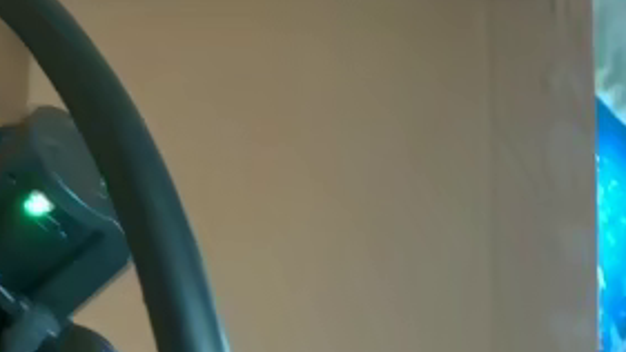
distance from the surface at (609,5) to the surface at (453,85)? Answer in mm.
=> roughly 1630 mm
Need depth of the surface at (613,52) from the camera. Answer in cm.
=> I'd say 237.8 cm.
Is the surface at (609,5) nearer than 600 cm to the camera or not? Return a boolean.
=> True
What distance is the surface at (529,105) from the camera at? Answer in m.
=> 1.005 m.
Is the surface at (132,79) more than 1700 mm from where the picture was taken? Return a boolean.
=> False
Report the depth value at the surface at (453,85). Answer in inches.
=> That's 39.8 in.
